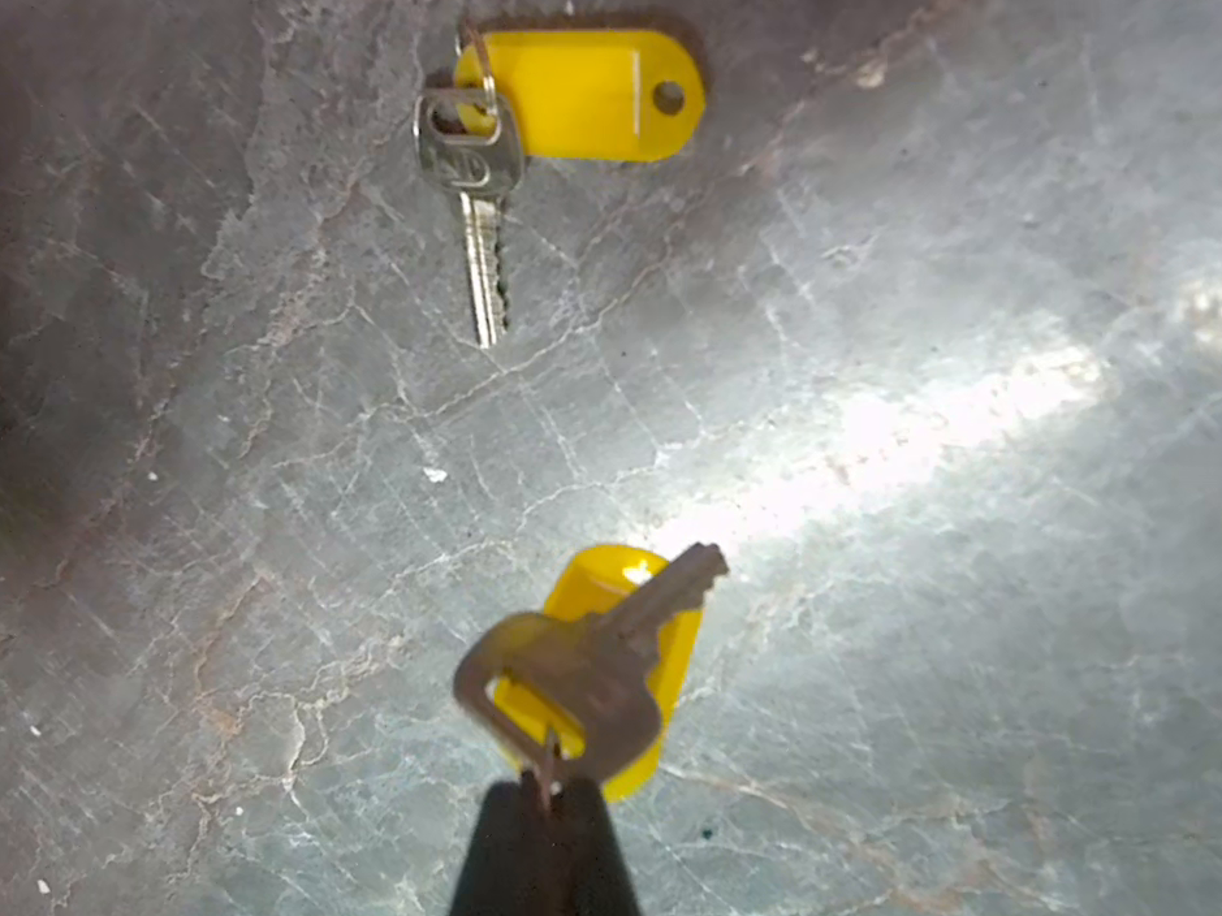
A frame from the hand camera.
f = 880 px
Judging from the image, the yellow tag seen at column 601, row 89 is about 3.8 cm long.
The camera sees the yellow tag seen at column 601, row 89 at a depth of 16.1 cm.
